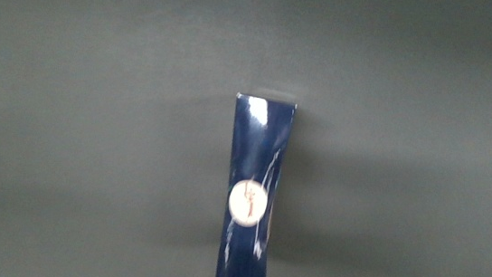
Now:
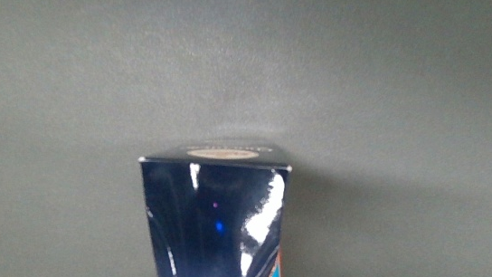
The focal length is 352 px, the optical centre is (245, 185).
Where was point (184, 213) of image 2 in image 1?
moved
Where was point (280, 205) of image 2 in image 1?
moved
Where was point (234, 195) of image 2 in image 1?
moved
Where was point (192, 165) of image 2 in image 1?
moved
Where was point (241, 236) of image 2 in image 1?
moved
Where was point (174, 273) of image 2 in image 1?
moved
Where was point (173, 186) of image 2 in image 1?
moved
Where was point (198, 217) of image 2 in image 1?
moved
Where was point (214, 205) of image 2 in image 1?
moved
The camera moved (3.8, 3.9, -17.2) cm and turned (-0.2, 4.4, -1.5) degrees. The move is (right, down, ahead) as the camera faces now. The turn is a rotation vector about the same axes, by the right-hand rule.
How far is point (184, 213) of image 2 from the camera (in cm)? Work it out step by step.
Match in image 1: it moved, so can't triangulate
Depth by eye ~ 9.4 cm
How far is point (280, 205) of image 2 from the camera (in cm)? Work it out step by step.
Match in image 1: it moved, so can't triangulate
Depth by eye ~ 9.3 cm
